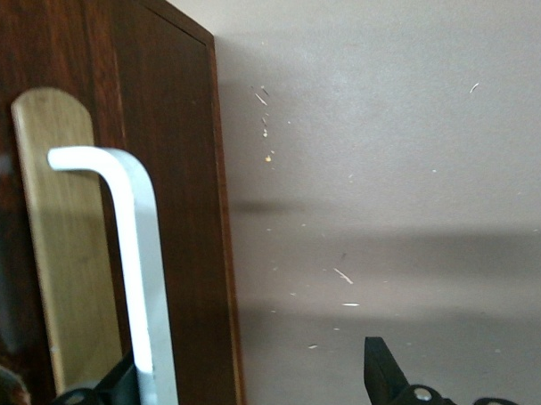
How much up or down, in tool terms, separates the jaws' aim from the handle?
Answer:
up: 80 millimetres
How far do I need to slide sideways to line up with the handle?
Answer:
left: 45 millimetres
